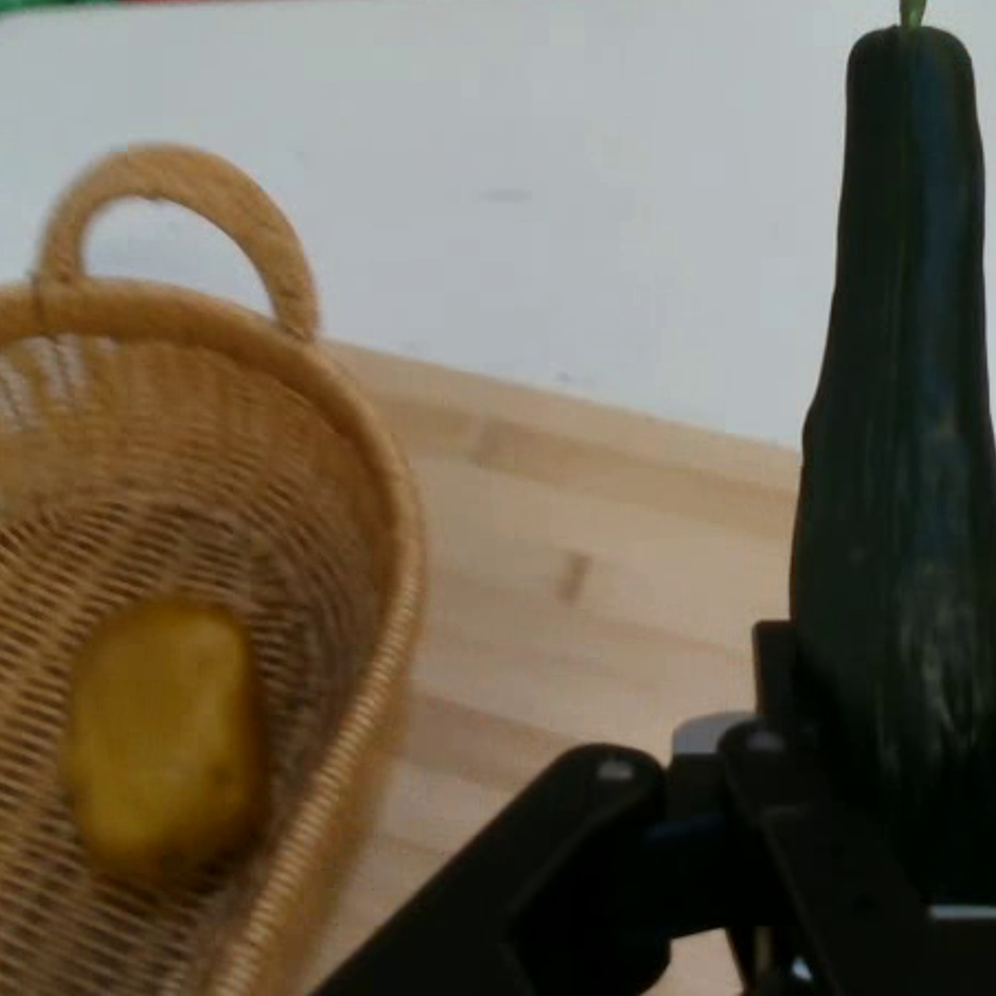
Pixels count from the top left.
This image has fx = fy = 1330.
<question>Is the yellow potato near (157, 746) farther from the camera than the cucumber near (911, 489), or is it the other way around?</question>
<answer>yellow potato</answer>
<question>Say the depth of the board near (610, 601). (Unit: cm) Just the number.</question>
<answer>47.8</answer>
<question>Roughly how long would you say the yellow potato near (157, 746) is, in cm? Just the number.</question>
<answer>8.7</answer>
